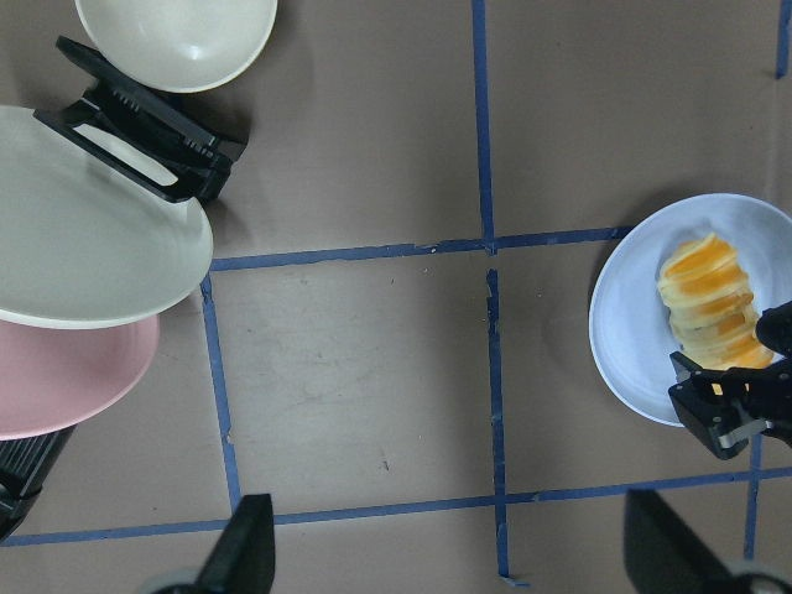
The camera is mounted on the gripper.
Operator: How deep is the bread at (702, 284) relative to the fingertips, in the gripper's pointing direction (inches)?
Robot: 11.8 inches more.
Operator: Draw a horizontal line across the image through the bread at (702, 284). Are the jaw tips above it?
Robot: No.
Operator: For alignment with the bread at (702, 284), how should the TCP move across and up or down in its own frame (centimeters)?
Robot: The gripper should go 22.4 centimeters right and 3.6 centimeters up.
